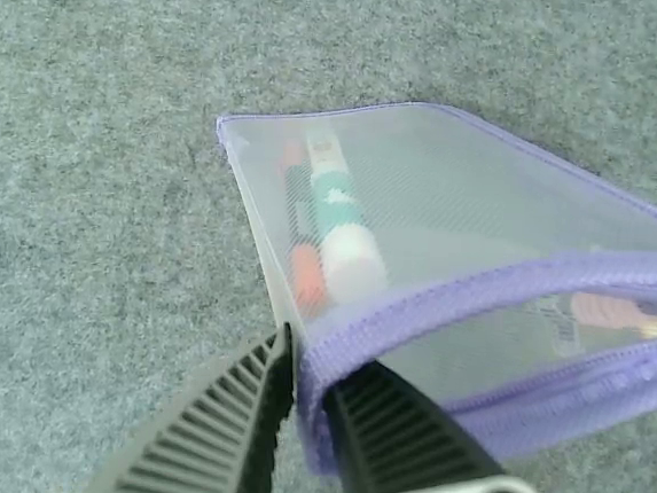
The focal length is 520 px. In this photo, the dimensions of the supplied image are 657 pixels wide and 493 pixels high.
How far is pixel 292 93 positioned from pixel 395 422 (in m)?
0.239

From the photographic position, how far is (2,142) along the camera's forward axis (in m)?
0.281

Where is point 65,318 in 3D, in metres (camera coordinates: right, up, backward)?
(-0.135, -0.037, -0.270)

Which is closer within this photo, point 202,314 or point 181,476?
point 181,476

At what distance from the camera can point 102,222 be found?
27.8 cm

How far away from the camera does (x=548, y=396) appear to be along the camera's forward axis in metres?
0.141

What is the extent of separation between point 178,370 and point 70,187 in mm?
113

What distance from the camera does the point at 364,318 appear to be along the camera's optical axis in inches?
4.34

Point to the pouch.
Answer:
(464, 211)

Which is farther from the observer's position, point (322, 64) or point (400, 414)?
point (322, 64)

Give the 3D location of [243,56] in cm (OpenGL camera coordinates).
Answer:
(-4.8, 10.8, -30.0)

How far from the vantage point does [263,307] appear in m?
0.279

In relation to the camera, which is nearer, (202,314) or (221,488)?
(221,488)

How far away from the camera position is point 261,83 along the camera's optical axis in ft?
0.978

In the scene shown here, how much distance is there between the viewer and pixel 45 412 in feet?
0.858

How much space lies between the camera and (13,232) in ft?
0.898

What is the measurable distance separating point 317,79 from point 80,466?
240 millimetres

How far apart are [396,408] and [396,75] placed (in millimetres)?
247
